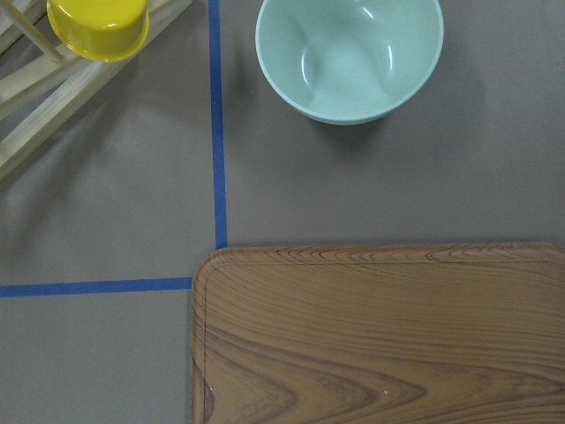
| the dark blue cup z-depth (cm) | not in view |
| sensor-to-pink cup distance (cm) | not found |
| depth reading for the spot at pixel (146, 65) (cm) | 38 |
| d(the yellow cup near (98, 26), the spot at pixel (238, 351)) (cm) | 26 |
